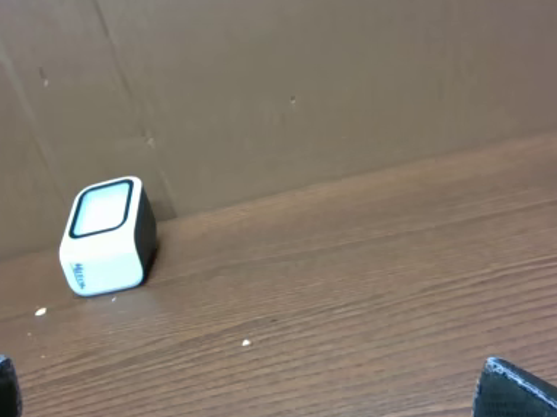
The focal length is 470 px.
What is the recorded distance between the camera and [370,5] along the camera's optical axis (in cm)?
54.8

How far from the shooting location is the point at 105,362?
408mm

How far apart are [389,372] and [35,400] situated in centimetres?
29.1

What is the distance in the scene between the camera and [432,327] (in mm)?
356

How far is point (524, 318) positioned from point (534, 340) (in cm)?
2.2

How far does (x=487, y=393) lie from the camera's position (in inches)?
3.66

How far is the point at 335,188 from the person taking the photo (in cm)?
61.3

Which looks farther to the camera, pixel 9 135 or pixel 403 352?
pixel 9 135

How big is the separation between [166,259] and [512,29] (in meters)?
0.485

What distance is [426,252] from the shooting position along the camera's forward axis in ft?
1.451

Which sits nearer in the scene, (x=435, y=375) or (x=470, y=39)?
(x=435, y=375)

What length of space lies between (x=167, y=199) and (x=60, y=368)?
28.7cm

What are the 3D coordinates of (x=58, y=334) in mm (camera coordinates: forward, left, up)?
(463, 224, -129)

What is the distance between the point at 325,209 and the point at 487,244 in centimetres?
19.0

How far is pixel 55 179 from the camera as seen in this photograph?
63.4 cm

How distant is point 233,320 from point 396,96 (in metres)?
0.349

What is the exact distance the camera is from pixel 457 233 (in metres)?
0.460

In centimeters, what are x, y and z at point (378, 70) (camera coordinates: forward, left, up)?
(58.1, -12.0, 16.7)

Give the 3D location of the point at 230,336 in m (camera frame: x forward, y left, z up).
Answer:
(0.400, 0.041, -0.109)

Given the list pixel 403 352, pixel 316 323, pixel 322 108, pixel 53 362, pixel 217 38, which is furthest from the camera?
pixel 322 108

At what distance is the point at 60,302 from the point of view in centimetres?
52.0

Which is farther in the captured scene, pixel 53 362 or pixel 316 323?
pixel 53 362

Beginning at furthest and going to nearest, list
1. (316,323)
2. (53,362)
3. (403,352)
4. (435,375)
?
(53,362) → (316,323) → (403,352) → (435,375)
